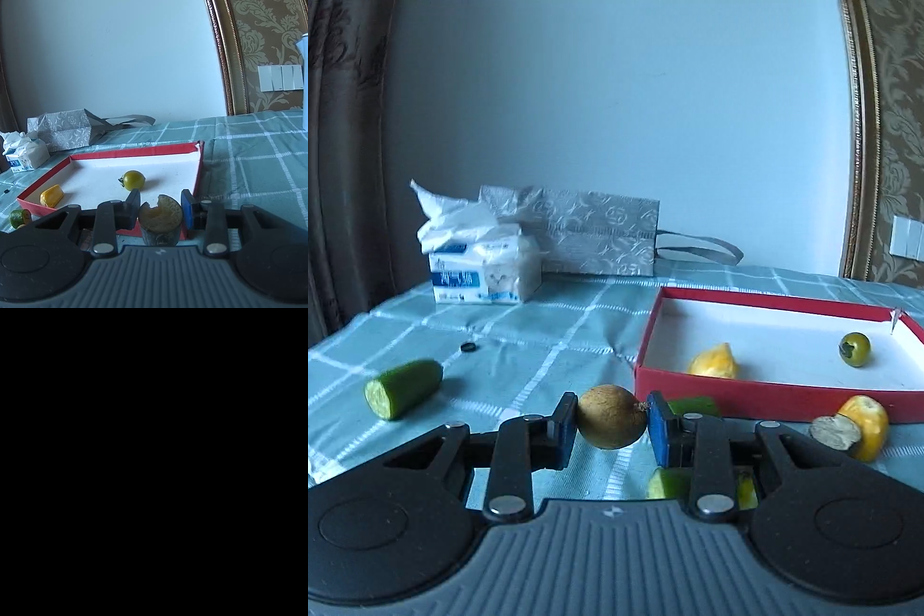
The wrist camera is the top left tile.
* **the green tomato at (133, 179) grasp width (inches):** 1.4
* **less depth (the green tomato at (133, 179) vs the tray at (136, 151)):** green tomato
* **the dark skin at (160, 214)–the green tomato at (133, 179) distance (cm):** 17.6
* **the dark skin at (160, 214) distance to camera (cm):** 12.1
